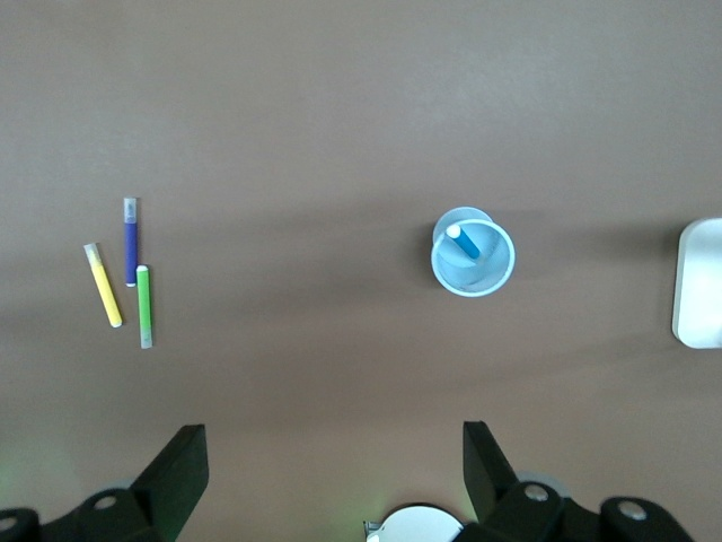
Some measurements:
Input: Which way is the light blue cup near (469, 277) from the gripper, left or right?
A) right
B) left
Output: A)
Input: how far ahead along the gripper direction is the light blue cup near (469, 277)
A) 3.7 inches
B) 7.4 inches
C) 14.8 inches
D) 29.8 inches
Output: C)
